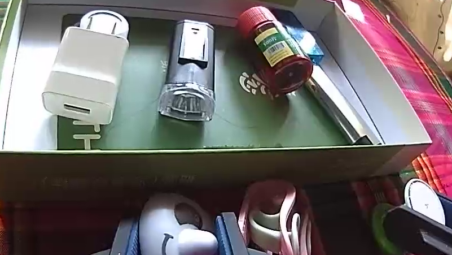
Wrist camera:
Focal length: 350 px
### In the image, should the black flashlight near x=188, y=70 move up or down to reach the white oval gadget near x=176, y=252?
down

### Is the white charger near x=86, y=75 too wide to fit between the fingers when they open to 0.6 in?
yes

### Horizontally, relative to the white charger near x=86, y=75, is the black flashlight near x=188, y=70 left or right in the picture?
right

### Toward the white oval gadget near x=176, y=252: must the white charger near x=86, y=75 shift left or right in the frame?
right

